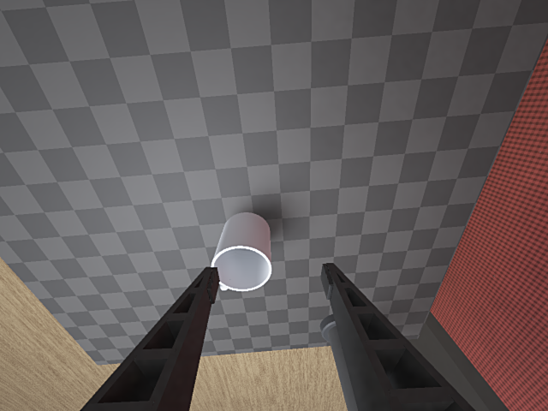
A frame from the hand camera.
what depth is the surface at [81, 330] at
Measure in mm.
The depth is 462 mm.
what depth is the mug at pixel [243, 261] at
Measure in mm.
Its depth is about 345 mm.
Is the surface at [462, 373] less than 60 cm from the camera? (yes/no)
No
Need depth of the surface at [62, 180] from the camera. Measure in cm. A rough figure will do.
Around 30 cm.
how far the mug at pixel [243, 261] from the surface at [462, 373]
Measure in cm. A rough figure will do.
It comes to 151 cm.
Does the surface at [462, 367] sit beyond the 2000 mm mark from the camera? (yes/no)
No
